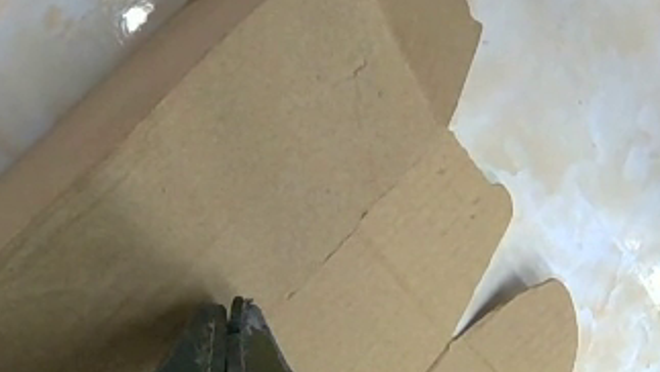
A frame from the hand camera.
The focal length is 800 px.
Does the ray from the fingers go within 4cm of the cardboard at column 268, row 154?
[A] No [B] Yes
[B] Yes
